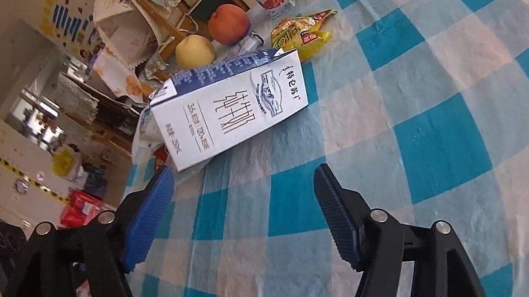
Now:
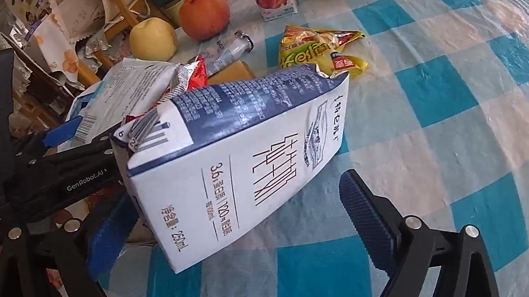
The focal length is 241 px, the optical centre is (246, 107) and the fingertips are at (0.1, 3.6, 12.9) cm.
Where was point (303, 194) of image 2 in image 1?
[287, 136]
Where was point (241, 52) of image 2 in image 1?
[254, 47]
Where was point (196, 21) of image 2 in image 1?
[222, 31]
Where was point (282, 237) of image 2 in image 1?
[274, 167]
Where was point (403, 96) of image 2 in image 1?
[360, 50]
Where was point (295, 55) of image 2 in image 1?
[278, 40]
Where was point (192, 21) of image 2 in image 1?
[219, 32]
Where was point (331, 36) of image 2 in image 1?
[307, 20]
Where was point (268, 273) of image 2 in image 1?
[264, 193]
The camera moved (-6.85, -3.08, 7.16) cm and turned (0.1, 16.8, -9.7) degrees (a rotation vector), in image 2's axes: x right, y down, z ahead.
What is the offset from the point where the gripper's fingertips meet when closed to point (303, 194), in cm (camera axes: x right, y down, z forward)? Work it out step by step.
Same point in image 1: (287, 136)
Lens distortion: small
With the camera's turn undone = (287, 136) rotated by (-0.1, -16.8, 9.7) degrees = (211, 137)
Parallax in x = 211 - 303 = -92 px
Pixels from centre = 211 - 246 = -35 px
Depth = (focal length * move right - pixels from centre * move ahead) / parallax = (241 * (-6.85) - (-35) * 7.16) / (-92) = (-1650.85 - (-250.6)) / (-92) = -1400.25 / (-92) = 15.2 cm
Right of the camera ~ 3.9 cm
Down from the camera ~ 5.9 cm
From the fingertips = (right, down, depth) - fingertips = (3.9, 5.9, 15.2) - (0.1, 3.6, 12.9) = (3.8, 2.3, 2.3) cm
Between the fingers? no
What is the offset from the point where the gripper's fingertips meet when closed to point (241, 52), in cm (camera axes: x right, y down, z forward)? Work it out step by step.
Same point in image 1: (254, 47)
Lens distortion: small
With the camera's turn undone = (254, 47) rotated by (-0.1, -16.8, 9.7) degrees = (193, 42)
Parallax in x = 193 - 241 = -48 px
Pixels from centre = 193 - 246 = -53 px
Depth = (focal length * move right - pixels from centre * move ahead) / parallax = (241 * (-6.85) - (-53) * 7.16) / (-48) = (-1650.85 - (-379.48)) / (-48) = -1271.37 / (-48) = 26.5 cm
Right of the camera = (x - centre x) * depth / focal length = (241 - 246) * 26.5 / 241 = -0.5 cm
Down from the camera = (y - centre y) * depth / focal length = (52 - 107) * 26.5 / 241 = -6.0 cm
From the fingertips = (right, down, depth) - fingertips = (-0.5, -6.0, 26.5) - (0.1, 3.6, 12.9) = (-0.6, -9.6, 13.6) cm
Between the fingers? no
